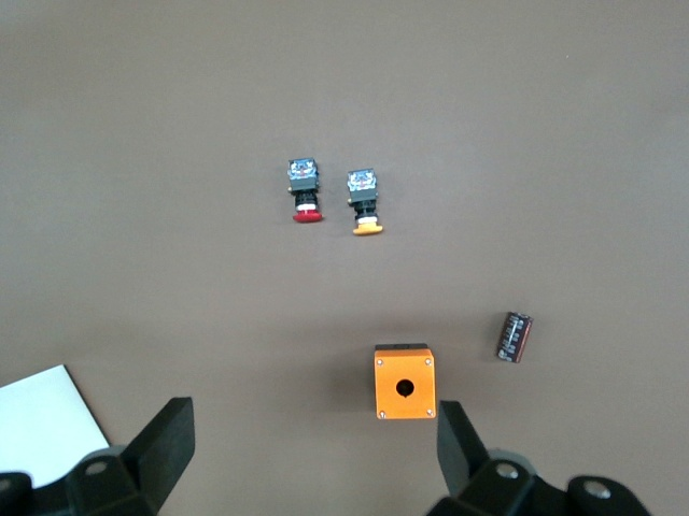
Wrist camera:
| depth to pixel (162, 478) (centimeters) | 12.4 |
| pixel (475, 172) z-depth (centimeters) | 54.6 |
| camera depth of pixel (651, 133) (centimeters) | 52.7 |
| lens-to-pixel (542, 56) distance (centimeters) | 53.0 |
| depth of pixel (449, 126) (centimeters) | 54.4 |
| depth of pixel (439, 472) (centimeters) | 57.6 |
